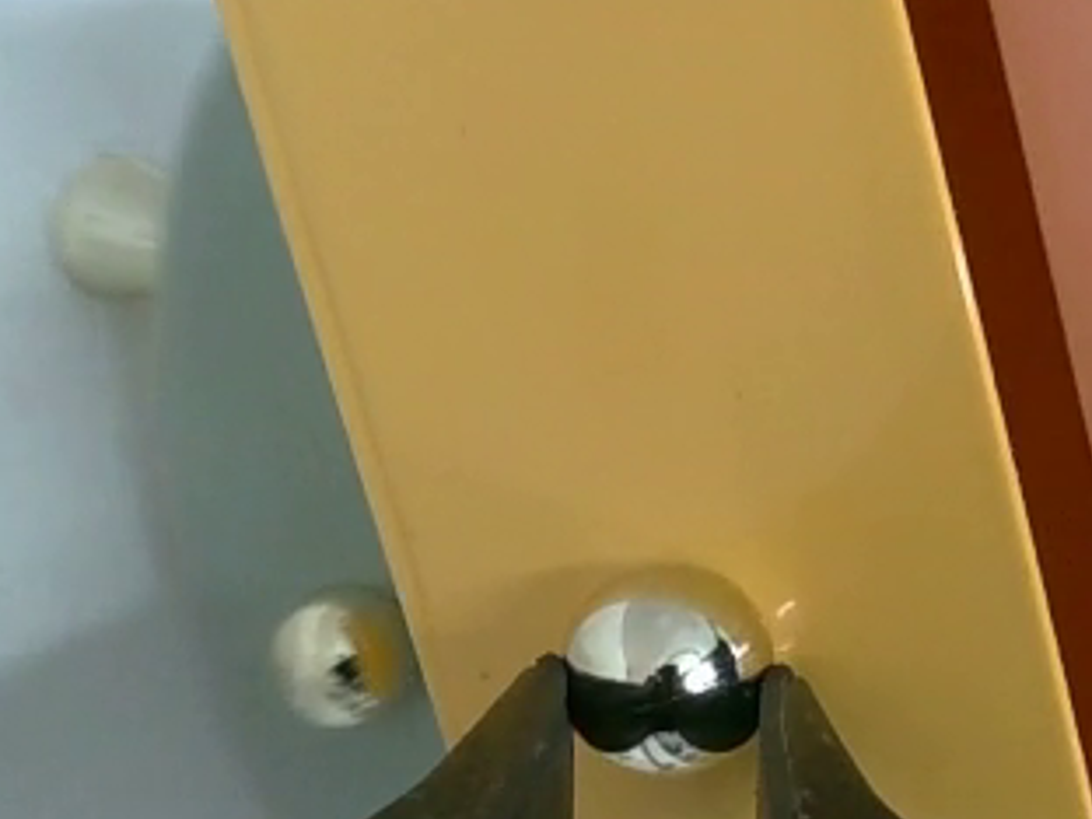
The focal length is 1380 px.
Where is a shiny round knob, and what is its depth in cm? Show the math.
Location: (666, 656)
Edges: (666, 572), (666, 771)
Span in the image = 771 − 572 = 199 px
Actual span ≈ 2.1 cm
Depth = focal length × actual span / span in the image = 1380 × 2.1 / 199 = 14.6 cm
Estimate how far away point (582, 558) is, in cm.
15.6
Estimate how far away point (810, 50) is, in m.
0.13
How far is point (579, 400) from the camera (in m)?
0.15
